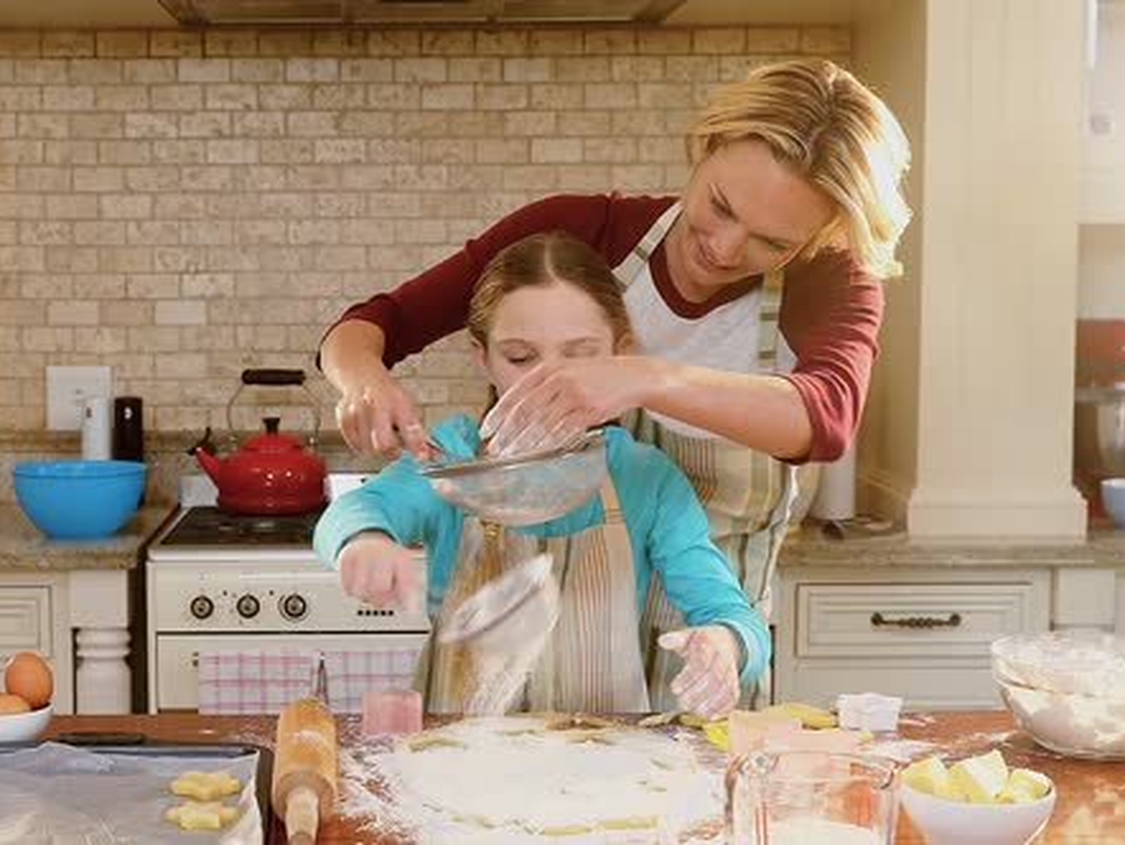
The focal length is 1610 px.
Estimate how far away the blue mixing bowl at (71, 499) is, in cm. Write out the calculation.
Edge pixels: (13, 488), (144, 488)
Real span ≈ 26.6 cm
Span in pixels = 144 - 13 = 131 px
Distance from the camera = focal length × real span / span in pixels = 1610 × 26.6 / 131 = 326.9 cm
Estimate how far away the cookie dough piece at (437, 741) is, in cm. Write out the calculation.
Edge pixels: (405, 745), (461, 739)
Real span ≈ 6.2 cm
Span in pixels = √((461 - 405)² + (745 - 739)²) = 56 px
Distance from the camera = focal length × real span / span in pixels = 1610 × 6.2 / 56 = 178.2 cm
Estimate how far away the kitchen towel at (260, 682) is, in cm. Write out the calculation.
Edge pixels: (197, 682), (326, 682)
Real span ≈ 25.2 cm
Span in pixels = 326 - 197 = 129 px
Distance from the camera = focal length × real span / span in pixels = 1610 × 25.2 / 129 = 314.5 cm
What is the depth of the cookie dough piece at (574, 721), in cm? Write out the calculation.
Edge pixels: (547, 722), (611, 722)
Real span ≈ 7.3 cm
Span in pixels = 611 - 547 = 64 px
Distance from the camera = focal length × real span / span in pixels = 1610 × 7.3 / 64 = 183.6 cm
